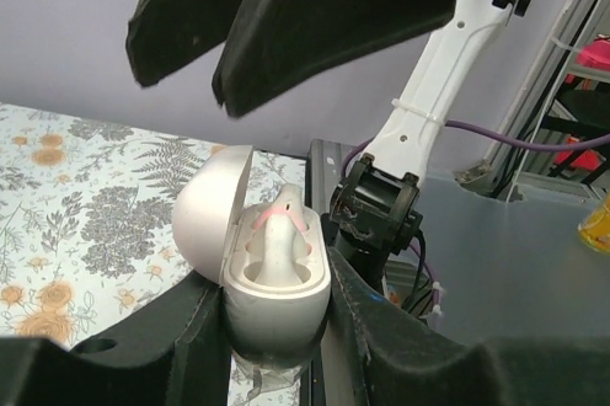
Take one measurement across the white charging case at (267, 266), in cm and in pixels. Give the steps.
Physical span ≈ 4.9 cm
Edge pixels: (208, 160), (313, 348)
Span in pixels = √((313 − 208)² + (348 − 160)²) = 215 px
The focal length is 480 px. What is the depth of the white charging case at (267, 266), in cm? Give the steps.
Depth = focal length × physical span ÷ span in pixels = 480 × 4.9 ÷ 215 = 10.9 cm
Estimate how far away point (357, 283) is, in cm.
10.8
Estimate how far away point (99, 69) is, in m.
0.720
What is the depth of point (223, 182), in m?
0.106
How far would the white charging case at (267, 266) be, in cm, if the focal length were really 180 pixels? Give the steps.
Depth = focal length × physical span ÷ span in pixels = 180 × 4.9 ÷ 215 = 4.1 cm
